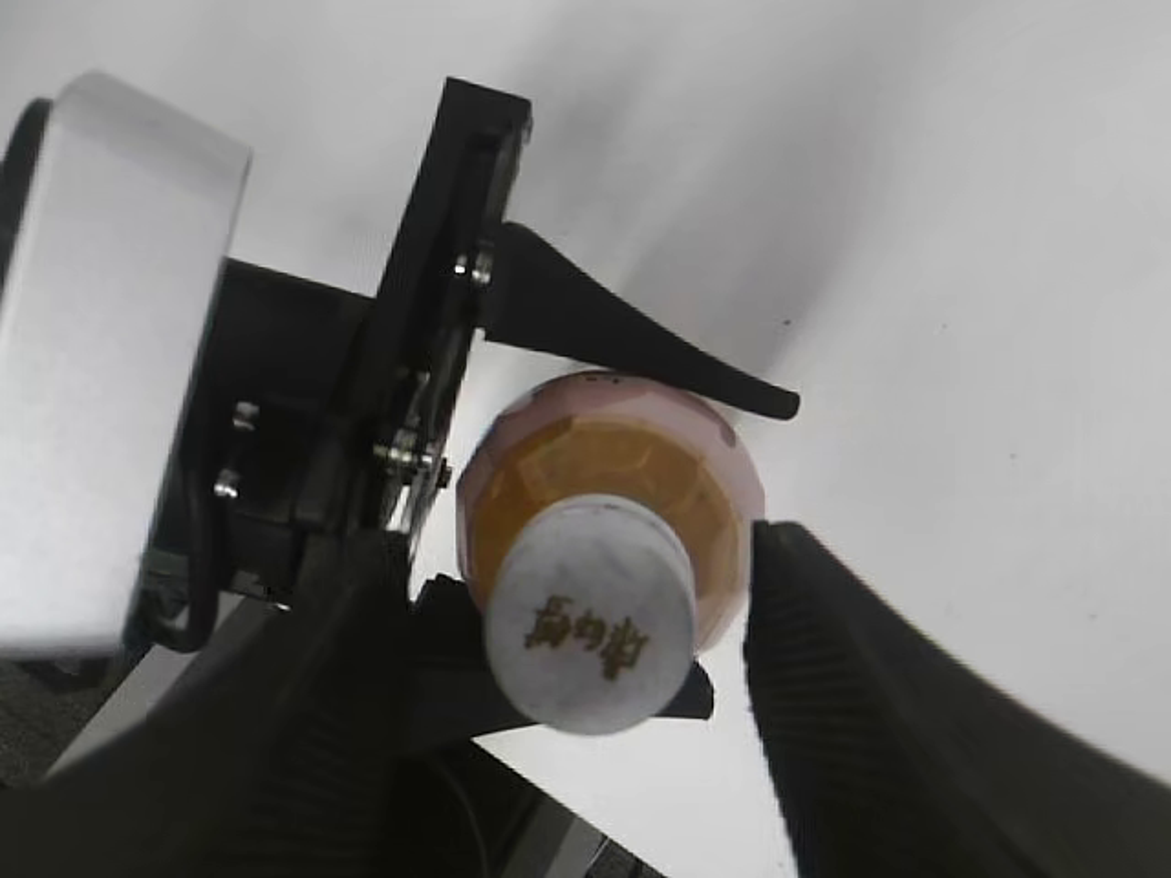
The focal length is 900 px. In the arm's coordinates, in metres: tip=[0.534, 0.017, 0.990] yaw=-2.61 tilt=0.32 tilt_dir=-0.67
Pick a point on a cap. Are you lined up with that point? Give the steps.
Cap: at (590, 617)
Spot straight below the gripper: (581, 593)
Offset right in the image ≈ 0.002 m
Offset up in the image ≈ -0.003 m
Image right, in the arm's axes = (cos(yaw), sin(yaw)) = (cos(-2.61), sin(-2.61)) = (-0.862, -0.507)
Image up, in the arm's axes = (-sin(yaw), cos(yaw)) = (0.507, -0.862)
Move = offset right × image right + offset up × image up = 0.002 × (-0.862, -0.507) + (-0.003) × (0.507, -0.862) = (-0.003, 0.002) m
New position = tip + move = (0.534, 0.017) + (-0.003, 0.002) = (0.531, 0.019) m
Distance to move = √((-0.003)² + 0.002²) = 0.004 m
Lined up (within 0.02 m)? 0.004 < 0.02, so yes
